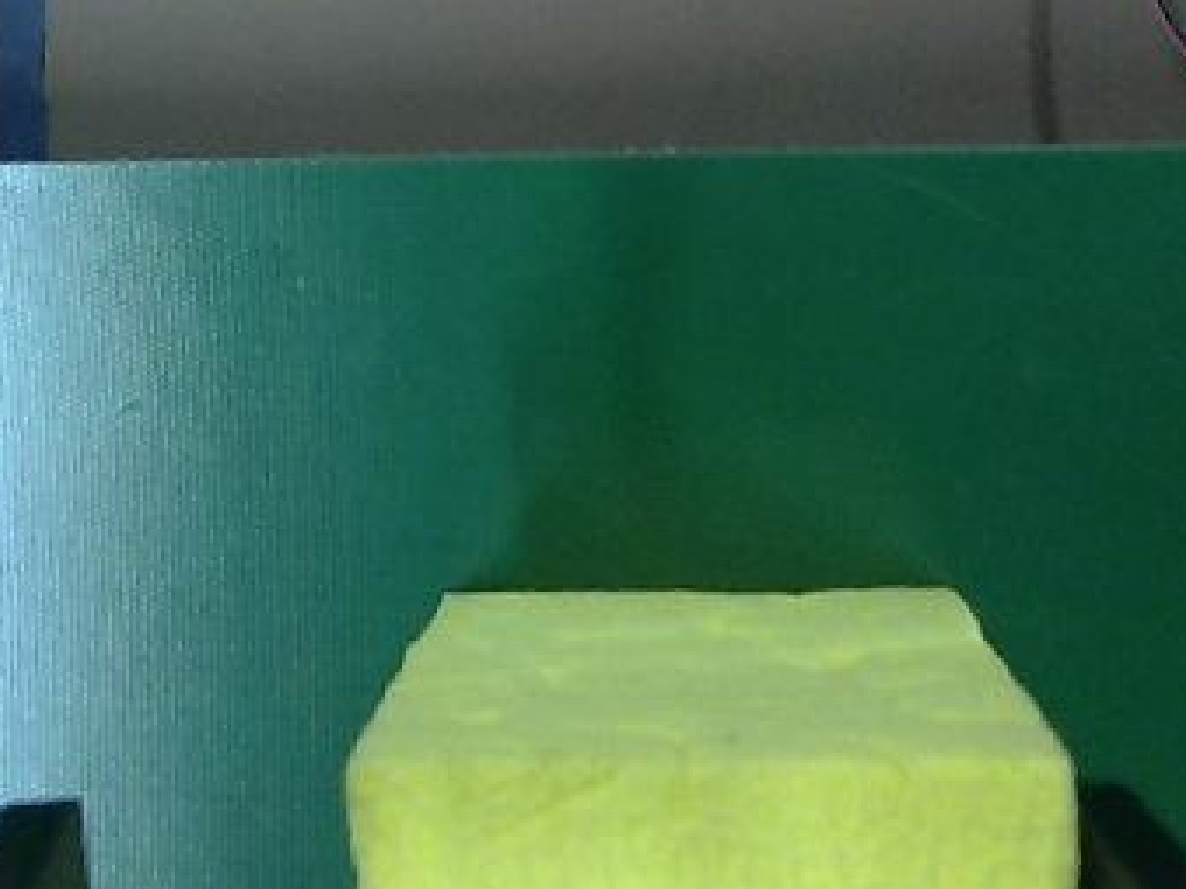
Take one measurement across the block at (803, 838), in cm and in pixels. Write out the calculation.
Physical size ≈ 6.2 cm
Opposite edges: (351, 838), (1082, 838)
Apparent size = 1082 − 351 = 731 px
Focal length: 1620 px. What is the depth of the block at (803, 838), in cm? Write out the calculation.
Depth = focal length × physical size / apparent size = 1620 × 6.2 / 731 = 13.7 cm
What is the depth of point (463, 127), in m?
0.265
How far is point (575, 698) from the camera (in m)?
0.155
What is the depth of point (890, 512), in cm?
18.7
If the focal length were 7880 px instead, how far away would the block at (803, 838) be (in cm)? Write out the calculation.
Depth = focal length × physical size / apparent size = 7880 × 6.2 / 731 = 66.8 cm
